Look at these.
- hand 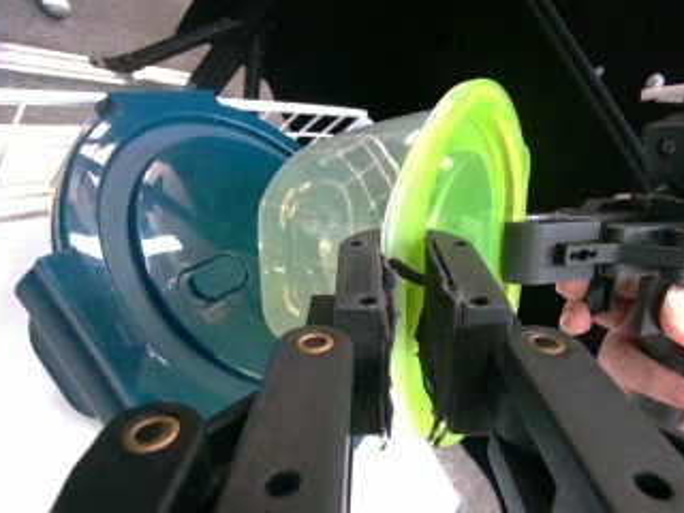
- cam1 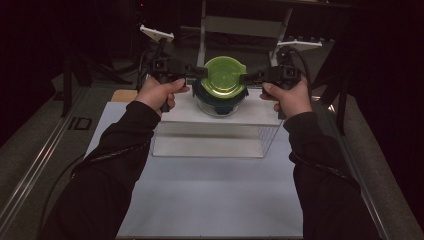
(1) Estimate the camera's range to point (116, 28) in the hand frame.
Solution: 130.1 cm
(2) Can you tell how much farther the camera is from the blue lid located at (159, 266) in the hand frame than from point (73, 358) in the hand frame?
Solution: 2.2 cm
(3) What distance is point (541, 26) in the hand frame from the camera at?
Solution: 98.7 cm
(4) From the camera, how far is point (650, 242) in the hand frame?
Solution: 17.5 cm
